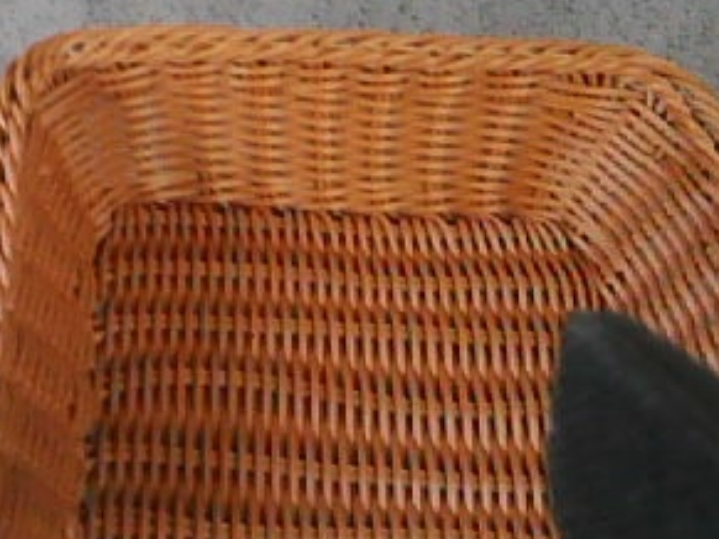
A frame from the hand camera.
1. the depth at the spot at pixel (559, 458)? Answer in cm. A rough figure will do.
The spot at pixel (559, 458) sits about 11 cm away.
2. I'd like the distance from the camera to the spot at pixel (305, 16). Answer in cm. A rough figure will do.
Somewhere near 51 cm.
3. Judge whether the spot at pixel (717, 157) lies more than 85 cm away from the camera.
Nope.
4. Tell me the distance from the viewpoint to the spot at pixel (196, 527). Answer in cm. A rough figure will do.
It's about 36 cm away.
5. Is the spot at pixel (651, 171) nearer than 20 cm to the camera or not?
Nope.
